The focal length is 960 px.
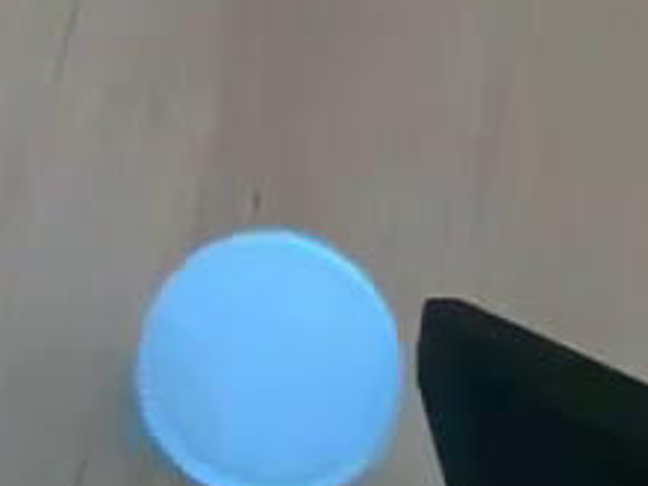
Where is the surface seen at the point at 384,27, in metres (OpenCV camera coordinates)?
(0.010, -0.039, 0.176)

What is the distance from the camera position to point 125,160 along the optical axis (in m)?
0.16

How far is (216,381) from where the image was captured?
0.311 ft

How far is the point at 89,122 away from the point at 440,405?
0.262ft

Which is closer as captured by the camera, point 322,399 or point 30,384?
point 322,399

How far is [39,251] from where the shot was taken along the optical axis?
15.3 cm

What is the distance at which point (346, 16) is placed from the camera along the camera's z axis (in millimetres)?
174

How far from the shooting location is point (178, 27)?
0.17 meters

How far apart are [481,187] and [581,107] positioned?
0.98 inches

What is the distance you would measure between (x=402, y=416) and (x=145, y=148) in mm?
61

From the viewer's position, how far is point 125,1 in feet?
0.54

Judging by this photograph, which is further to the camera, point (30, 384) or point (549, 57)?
point (549, 57)

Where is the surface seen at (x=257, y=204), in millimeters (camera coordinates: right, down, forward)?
(-12, -7, 163)

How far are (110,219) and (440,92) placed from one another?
0.06 metres

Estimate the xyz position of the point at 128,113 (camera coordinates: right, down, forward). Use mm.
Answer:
(-34, -23, 161)

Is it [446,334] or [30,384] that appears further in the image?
[30,384]

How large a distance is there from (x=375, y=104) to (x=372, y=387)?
0.08 meters

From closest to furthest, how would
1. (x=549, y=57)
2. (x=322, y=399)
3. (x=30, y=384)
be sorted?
(x=322, y=399), (x=30, y=384), (x=549, y=57)

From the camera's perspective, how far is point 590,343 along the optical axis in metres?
0.17

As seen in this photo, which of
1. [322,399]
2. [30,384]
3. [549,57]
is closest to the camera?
[322,399]

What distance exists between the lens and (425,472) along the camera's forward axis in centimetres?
16.1

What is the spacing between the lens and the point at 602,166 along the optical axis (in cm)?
18.0

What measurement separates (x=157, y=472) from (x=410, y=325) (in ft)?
0.16
